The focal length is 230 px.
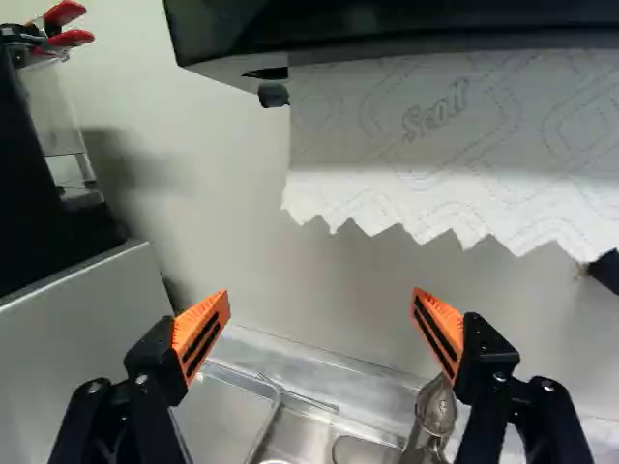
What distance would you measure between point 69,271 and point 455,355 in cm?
45.6

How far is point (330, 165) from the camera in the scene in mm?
131

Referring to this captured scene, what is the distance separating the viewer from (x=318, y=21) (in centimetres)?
8.8

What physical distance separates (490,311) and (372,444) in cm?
29.8

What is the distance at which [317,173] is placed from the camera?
13.3 centimetres

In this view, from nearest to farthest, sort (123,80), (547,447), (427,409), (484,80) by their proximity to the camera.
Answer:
(547,447) → (484,80) → (427,409) → (123,80)

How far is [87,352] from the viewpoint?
33.0 centimetres

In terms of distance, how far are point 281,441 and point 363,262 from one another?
13.79 inches

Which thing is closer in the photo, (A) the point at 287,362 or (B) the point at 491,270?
(B) the point at 491,270

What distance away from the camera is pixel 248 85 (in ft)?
0.502

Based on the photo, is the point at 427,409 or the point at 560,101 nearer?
the point at 560,101

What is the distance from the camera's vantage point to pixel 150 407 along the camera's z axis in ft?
0.302

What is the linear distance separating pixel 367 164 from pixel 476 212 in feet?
0.191

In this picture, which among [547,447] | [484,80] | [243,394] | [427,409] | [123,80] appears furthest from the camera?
[243,394]

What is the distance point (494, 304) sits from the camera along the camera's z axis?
0.318m

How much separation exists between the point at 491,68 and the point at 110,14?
0.530 metres

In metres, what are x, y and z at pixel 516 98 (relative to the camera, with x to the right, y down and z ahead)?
(0.088, -0.063, 0.100)

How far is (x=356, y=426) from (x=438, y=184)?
479 mm

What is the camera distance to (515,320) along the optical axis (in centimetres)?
31.7

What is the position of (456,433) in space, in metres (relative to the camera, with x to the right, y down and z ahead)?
(0.240, 0.336, 0.395)

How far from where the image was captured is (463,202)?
0.367 ft

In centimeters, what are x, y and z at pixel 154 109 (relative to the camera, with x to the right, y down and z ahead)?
(-26.7, -21.4, 37.2)
